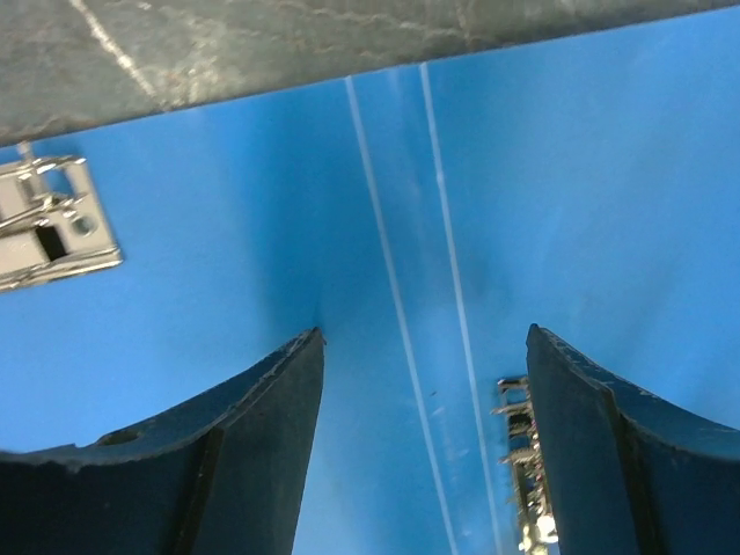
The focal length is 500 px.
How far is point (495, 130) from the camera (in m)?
0.142
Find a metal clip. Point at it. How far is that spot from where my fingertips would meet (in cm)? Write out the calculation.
Where the fingertips would meet: at (425, 342), depth ≈ 14.9 cm
Metal clip: at (23, 234), depth ≈ 13.3 cm
Ahead = object depth − fingertip depth = 13.3 − 14.9 = -1.6 cm
Right of the fingertips ≈ -10.7 cm
Down from the fingertips ≈ -3.0 cm
Distance = √(ahead² + right² + down²) = √((-1.6)² + (-10.7)² + (-3.0)²) = 11.2 cm
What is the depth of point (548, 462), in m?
0.127
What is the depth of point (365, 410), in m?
0.176
